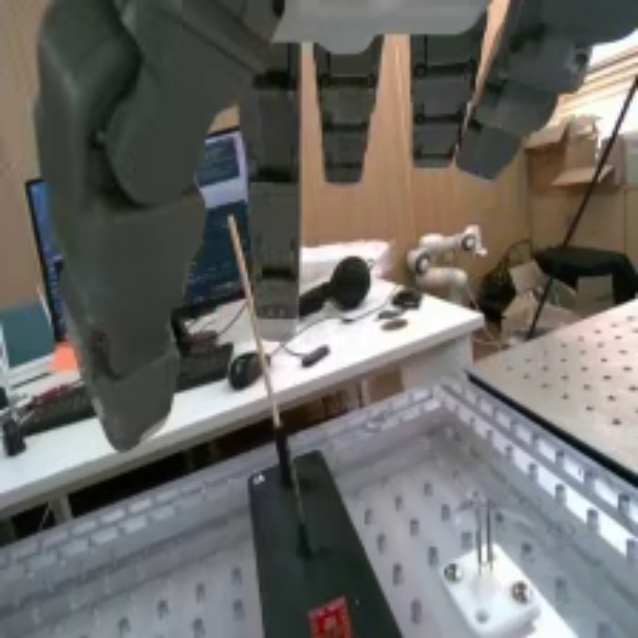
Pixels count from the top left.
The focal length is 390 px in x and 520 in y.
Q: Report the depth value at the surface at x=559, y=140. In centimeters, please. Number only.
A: 275.5
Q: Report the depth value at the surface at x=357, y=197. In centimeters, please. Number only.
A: 262.4
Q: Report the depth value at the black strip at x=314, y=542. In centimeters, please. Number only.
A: 26.8
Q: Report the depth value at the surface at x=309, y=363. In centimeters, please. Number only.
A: 76.7
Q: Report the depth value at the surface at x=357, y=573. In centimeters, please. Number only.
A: 23.8
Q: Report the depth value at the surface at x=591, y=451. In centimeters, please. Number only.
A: 29.8
